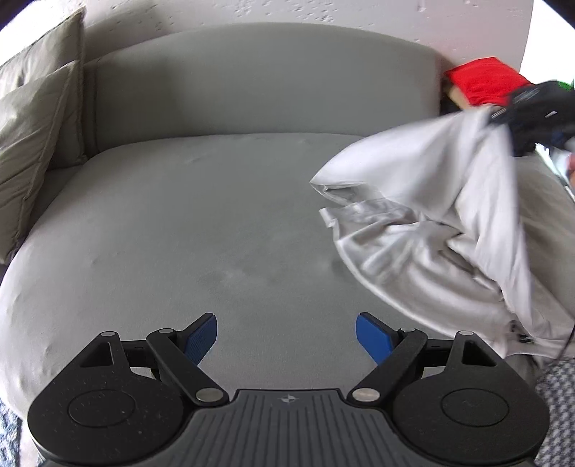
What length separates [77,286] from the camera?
0.23 m

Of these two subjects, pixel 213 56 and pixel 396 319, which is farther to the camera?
pixel 213 56

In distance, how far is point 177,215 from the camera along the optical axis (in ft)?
1.03

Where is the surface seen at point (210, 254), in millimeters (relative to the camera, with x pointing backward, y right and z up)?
(-267, -83, 0)

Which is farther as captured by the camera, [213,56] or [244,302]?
[213,56]

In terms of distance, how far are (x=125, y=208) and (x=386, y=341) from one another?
1.217ft

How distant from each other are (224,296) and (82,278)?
0.597 feet

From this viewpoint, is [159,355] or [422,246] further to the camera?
[422,246]

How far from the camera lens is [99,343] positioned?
0.253 feet

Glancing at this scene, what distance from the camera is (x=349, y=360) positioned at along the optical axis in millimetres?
189

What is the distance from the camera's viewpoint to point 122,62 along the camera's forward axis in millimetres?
438

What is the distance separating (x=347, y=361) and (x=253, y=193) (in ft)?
0.80

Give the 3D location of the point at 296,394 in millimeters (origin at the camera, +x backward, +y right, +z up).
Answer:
(-62, 1, -35)

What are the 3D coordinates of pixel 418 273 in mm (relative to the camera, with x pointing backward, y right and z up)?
(-254, 128, -19)

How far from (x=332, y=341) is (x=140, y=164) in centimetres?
43.2

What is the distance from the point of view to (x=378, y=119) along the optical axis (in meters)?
0.52

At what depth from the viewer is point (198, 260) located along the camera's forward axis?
0.859ft

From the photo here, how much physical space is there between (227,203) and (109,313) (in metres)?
0.20

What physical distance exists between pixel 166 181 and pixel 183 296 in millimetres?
221

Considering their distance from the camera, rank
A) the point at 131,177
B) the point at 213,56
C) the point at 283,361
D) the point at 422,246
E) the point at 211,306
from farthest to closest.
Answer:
the point at 213,56 → the point at 131,177 → the point at 422,246 → the point at 211,306 → the point at 283,361

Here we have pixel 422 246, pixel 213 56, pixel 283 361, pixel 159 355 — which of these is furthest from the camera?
pixel 213 56

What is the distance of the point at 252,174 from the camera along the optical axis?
0.38 m

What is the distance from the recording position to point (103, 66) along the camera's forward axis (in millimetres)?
434
